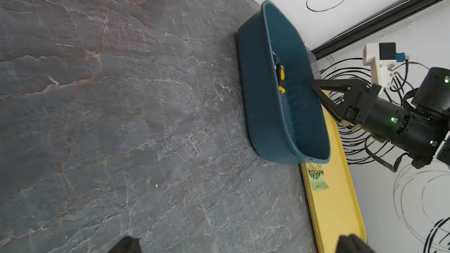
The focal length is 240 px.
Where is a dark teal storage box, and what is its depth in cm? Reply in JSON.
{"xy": [291, 106], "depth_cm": 46.2}
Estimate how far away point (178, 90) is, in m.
0.26
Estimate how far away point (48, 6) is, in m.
0.18
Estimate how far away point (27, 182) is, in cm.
14.3
